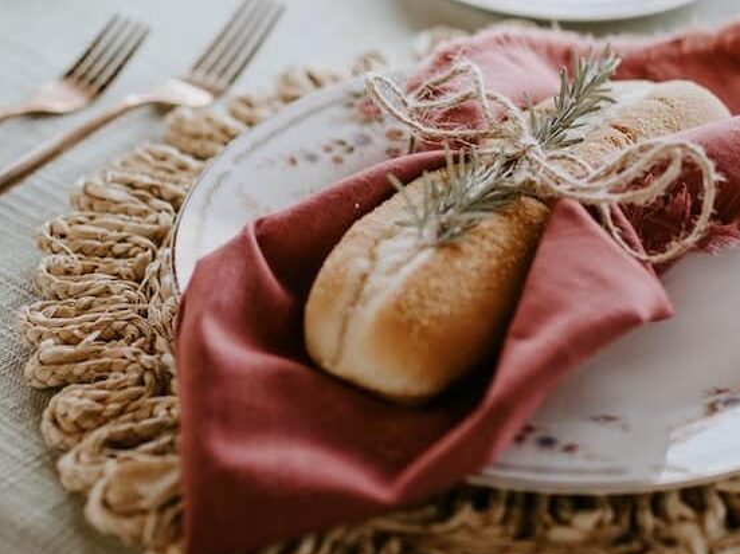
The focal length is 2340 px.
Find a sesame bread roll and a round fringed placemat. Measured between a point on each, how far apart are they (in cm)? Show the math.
Sesame bread roll: pixel (466, 278), depth ≈ 74.7 cm
Round fringed placemat: pixel (607, 550), depth ≈ 72.2 cm
Difference across the image ≈ 9.4 cm
Depth difference = 74.7 − 72.2 = 2.5 cm
Straight-line distance = √(difference across the image² + depth difference²) = √(9.4² + 2.5²) = 9.7 cm
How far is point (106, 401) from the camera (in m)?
0.774
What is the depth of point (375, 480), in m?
0.713
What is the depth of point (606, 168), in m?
0.790
